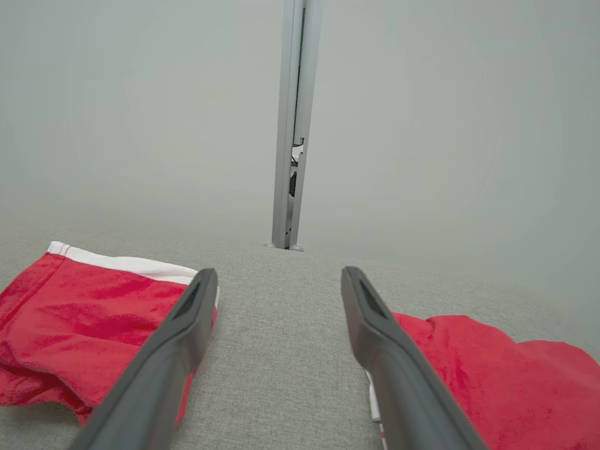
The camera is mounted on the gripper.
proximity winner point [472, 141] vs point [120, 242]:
point [120, 242]
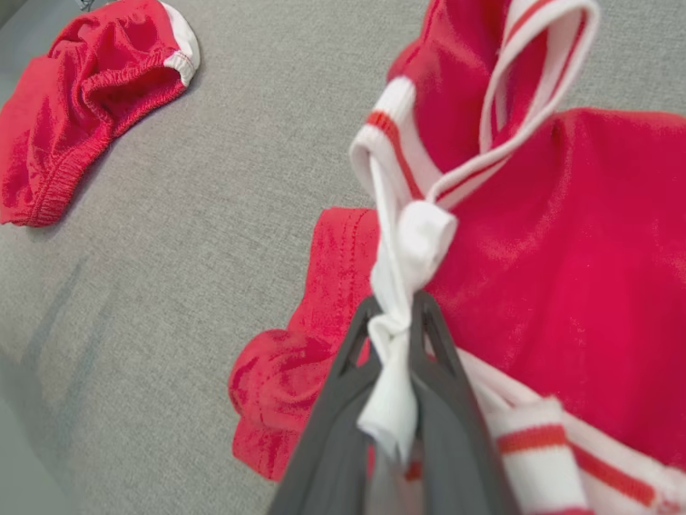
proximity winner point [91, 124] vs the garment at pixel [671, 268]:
garment at pixel [671, 268]
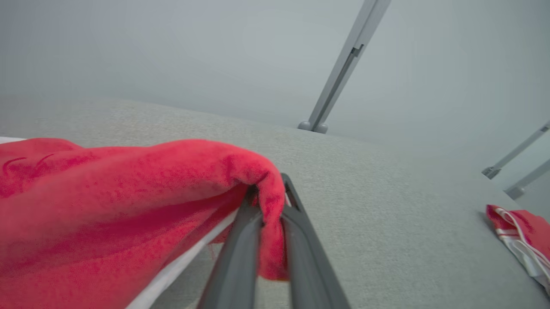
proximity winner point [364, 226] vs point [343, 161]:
point [364, 226]
